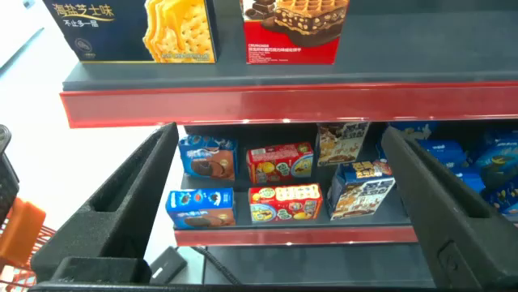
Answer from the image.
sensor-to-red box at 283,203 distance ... 0.550 m.
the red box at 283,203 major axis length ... 0.150 m.
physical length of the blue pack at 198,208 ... 0.138 m.
